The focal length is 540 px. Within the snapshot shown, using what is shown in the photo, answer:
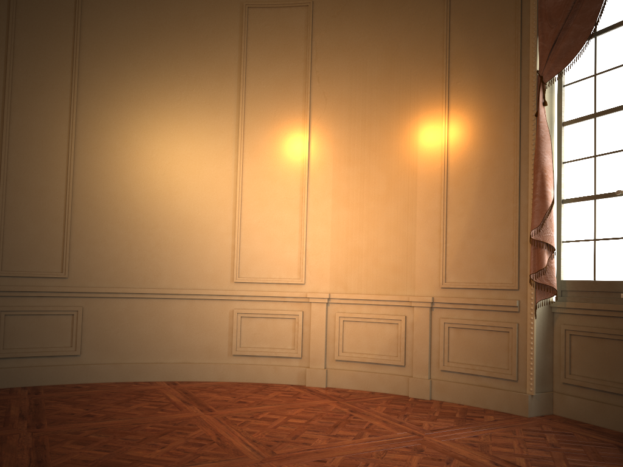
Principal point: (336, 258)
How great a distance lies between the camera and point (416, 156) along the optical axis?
4896 mm

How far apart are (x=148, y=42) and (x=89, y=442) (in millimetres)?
3855

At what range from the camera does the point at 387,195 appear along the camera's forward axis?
5018 millimetres

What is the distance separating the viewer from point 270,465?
2.88 m

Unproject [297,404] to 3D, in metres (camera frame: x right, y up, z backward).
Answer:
(-0.31, -1.18, -4.36)

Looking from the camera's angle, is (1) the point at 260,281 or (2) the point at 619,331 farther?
(1) the point at 260,281

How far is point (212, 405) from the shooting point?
4.22 m

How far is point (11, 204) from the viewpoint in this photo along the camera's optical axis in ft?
15.6

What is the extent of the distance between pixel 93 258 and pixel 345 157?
8.39 feet

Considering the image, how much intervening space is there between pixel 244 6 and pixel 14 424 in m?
4.24

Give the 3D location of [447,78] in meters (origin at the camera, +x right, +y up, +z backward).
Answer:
(0.98, 1.59, -4.76)

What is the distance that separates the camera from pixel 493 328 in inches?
172

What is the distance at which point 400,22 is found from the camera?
16.6ft

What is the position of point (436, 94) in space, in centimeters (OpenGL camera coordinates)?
(90, 147, -483)

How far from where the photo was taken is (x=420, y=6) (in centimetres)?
497

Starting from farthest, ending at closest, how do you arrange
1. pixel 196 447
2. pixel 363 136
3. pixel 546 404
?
pixel 363 136 → pixel 546 404 → pixel 196 447

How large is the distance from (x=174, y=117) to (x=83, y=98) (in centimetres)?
83

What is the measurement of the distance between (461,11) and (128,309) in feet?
13.4

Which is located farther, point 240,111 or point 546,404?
point 240,111

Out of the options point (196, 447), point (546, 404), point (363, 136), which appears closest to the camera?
point (196, 447)

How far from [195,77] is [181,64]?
0.61ft

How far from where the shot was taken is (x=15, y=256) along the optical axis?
188 inches
